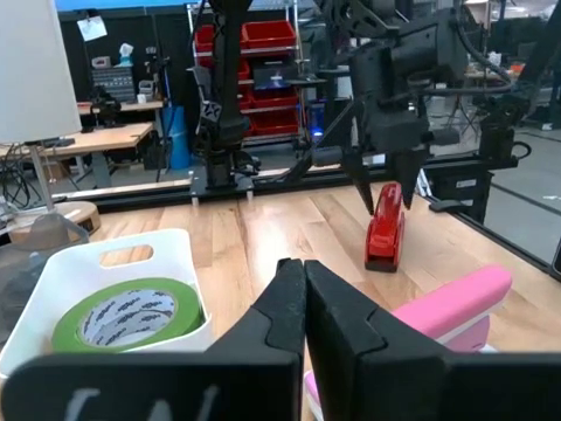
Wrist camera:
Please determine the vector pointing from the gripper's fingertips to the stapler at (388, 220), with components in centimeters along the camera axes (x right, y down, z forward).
13.9, -1.1, 36.9
